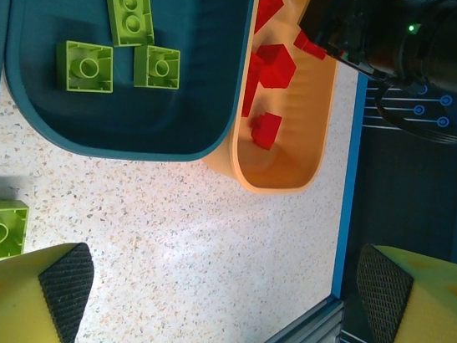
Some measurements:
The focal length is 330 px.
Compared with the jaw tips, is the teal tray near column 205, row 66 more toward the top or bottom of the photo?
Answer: top
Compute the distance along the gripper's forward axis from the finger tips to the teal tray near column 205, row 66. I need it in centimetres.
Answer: 21.7
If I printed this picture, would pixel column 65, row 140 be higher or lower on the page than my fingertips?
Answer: higher
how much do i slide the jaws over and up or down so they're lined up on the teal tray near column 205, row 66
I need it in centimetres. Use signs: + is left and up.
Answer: (1.9, 0.2)
